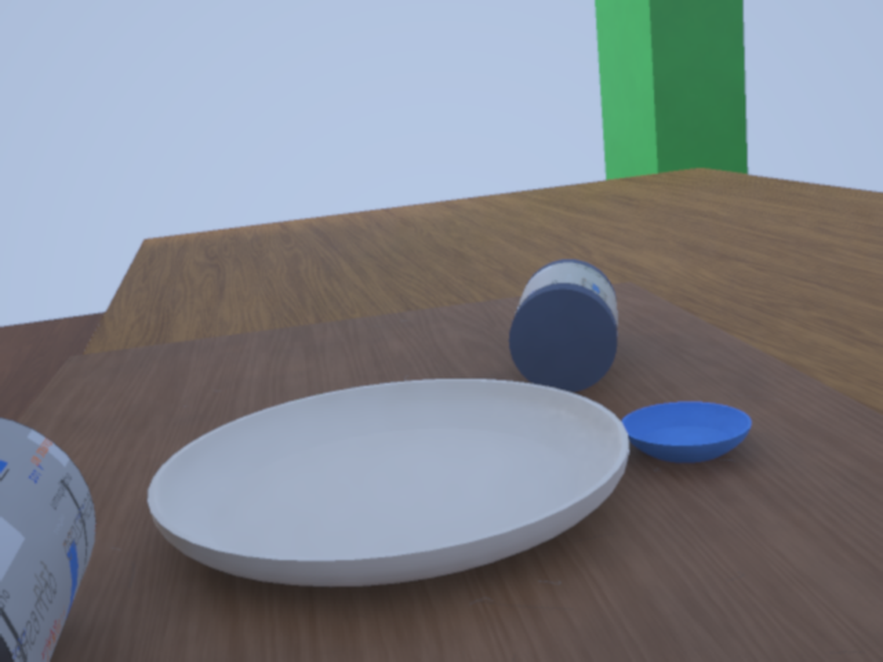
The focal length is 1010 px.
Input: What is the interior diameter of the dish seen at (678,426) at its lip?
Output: approximately 0.051 meters
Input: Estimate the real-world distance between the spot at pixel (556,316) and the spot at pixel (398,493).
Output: approximately 0.145 meters
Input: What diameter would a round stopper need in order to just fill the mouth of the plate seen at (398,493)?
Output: approximately 0.181 meters
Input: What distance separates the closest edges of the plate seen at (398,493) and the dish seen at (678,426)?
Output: approximately 0.007 meters
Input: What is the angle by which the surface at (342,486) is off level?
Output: approximately 0°
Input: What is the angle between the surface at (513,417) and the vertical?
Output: approximately 59°
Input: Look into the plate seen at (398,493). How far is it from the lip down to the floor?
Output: approximately 0.018 meters
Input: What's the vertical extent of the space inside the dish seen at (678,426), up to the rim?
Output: approximately 0.009 meters
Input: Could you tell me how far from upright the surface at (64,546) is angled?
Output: approximately 8°
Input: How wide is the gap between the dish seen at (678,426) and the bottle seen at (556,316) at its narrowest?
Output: approximately 0.061 meters
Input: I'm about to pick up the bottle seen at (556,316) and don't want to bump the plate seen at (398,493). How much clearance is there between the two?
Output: approximately 0.038 meters
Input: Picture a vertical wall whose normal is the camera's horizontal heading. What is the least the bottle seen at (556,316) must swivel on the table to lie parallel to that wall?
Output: approximately 81°
